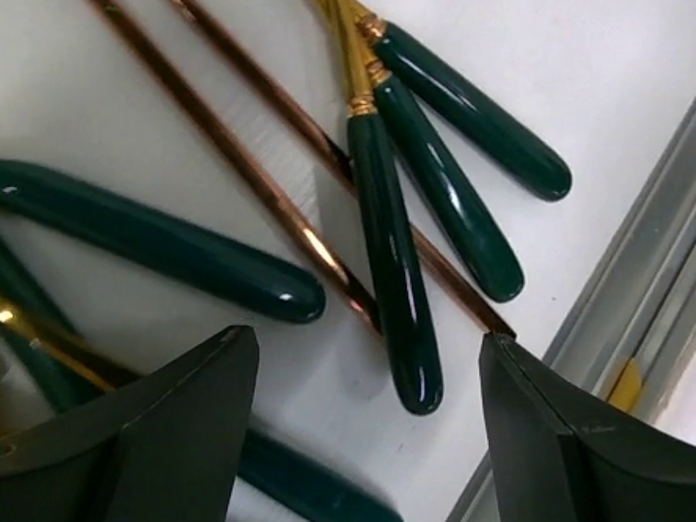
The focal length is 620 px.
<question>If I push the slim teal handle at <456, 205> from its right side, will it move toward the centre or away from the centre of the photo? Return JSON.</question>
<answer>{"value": "toward the centre"}</answer>
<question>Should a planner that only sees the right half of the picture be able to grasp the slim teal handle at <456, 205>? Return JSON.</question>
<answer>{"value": "yes"}</answer>
